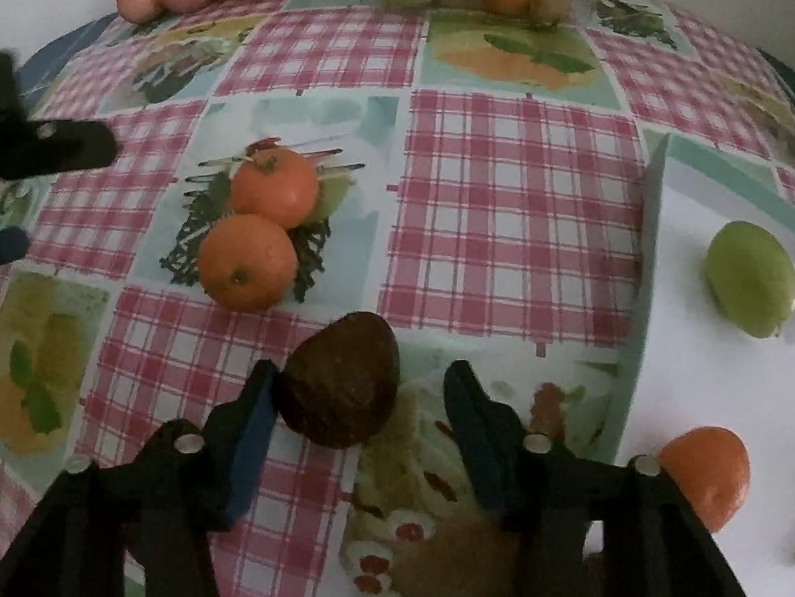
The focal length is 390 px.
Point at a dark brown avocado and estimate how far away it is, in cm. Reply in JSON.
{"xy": [342, 383], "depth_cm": 10.6}
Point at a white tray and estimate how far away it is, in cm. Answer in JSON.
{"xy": [679, 189], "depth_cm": 13.9}
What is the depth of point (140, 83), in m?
0.25
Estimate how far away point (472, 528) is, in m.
0.10
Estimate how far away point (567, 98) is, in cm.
17.2
